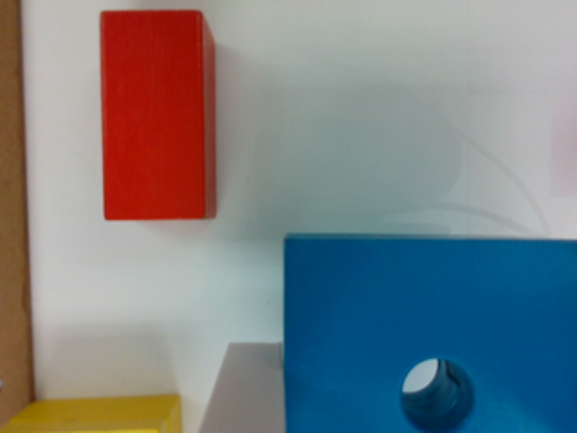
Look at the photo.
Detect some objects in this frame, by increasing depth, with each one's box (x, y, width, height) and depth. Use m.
1. red wooden block: [101, 11, 115, 209]; 0.155 m
2. yellow block: [0, 395, 182, 38]; 0.170 m

